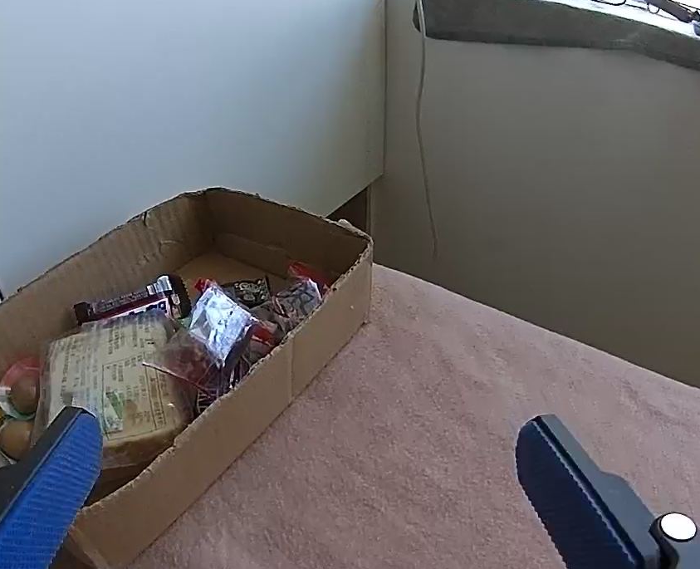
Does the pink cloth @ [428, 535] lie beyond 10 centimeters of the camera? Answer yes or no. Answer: yes
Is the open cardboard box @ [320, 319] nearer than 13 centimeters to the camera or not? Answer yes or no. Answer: no
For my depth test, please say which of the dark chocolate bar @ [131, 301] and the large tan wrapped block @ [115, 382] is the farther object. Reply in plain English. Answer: The dark chocolate bar sits farther back.
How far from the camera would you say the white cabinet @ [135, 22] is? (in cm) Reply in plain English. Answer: 35.9 centimeters, roughly.
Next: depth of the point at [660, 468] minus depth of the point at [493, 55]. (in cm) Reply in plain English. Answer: That's about -37.5 centimeters.
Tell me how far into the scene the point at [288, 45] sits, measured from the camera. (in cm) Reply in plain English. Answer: 53.4 centimeters from the camera.
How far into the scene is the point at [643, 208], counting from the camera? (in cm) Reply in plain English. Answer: That's 60.7 centimeters.
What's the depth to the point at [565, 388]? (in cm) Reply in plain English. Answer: I'd say 30.8 centimeters.
